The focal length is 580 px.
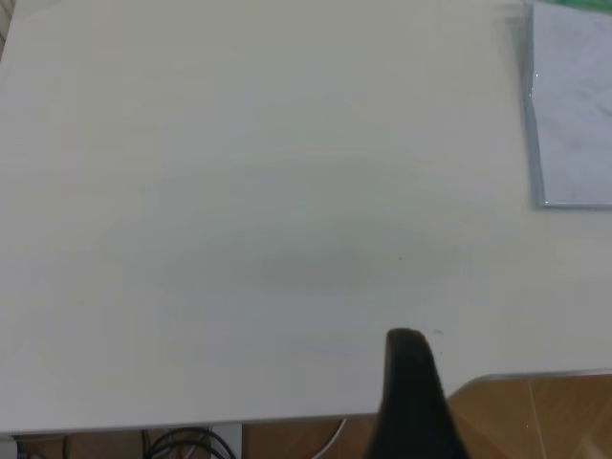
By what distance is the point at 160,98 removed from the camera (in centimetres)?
58.3

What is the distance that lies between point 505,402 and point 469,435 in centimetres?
11.1

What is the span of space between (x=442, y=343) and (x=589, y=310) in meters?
0.125

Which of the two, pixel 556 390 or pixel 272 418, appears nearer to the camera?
pixel 272 418

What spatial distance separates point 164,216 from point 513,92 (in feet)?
1.161

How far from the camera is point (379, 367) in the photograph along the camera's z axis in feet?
1.524

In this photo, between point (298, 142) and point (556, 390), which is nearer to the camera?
point (298, 142)

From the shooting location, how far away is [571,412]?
1298 millimetres

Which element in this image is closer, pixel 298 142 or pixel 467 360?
pixel 467 360

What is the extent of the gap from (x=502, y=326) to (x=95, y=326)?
332mm

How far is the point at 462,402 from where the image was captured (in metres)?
1.317

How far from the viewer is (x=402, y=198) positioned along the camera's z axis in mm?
530

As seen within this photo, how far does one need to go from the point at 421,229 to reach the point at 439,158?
77 mm

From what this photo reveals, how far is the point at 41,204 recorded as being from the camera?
1.750 ft

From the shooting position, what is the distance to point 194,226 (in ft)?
1.710

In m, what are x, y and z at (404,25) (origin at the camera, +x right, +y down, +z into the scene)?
(0.097, -0.221, 0.617)

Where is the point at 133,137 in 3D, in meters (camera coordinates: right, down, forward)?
(-0.171, -0.095, 0.563)

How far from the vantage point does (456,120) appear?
565mm

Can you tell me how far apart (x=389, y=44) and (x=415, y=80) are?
53 millimetres

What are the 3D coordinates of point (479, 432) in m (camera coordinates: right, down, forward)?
(0.363, 0.428, 1.286)

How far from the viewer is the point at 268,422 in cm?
45.4

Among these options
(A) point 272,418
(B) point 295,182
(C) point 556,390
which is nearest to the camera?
(A) point 272,418

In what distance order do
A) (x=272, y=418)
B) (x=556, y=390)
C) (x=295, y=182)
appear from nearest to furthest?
(x=272, y=418) → (x=295, y=182) → (x=556, y=390)
